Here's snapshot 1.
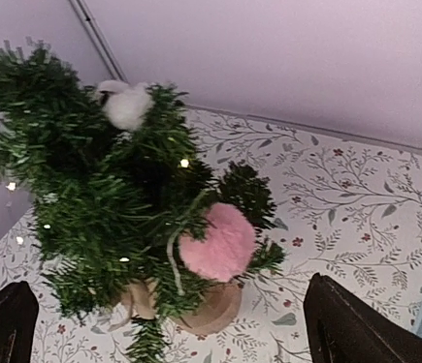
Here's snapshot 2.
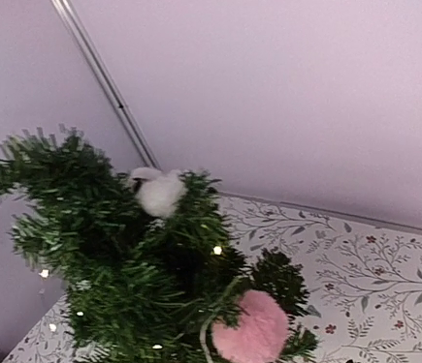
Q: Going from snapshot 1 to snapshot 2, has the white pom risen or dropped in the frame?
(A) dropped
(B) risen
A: A
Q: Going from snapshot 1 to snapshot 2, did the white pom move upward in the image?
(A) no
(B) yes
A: A
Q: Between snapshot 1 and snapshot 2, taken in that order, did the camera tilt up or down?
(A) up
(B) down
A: A
